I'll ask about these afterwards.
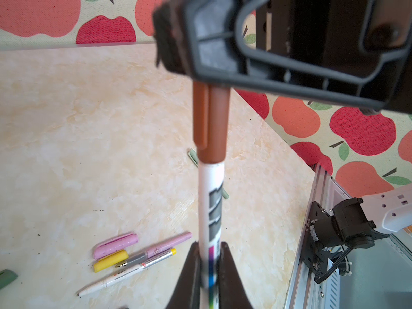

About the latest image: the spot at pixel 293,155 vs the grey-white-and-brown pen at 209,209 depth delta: 56 cm
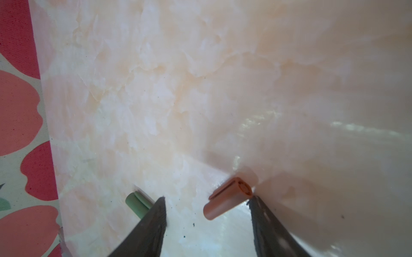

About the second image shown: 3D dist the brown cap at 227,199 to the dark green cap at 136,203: 12 cm
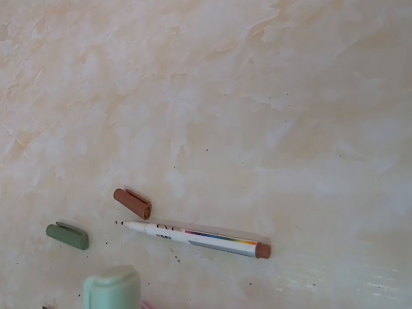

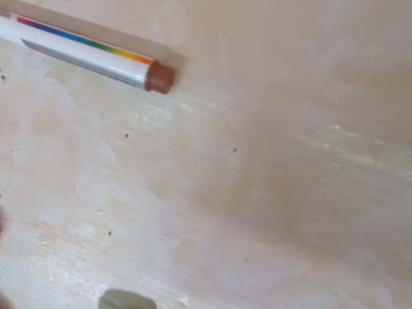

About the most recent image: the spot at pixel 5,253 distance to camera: 16 cm
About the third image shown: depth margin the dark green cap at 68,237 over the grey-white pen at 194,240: 6 cm
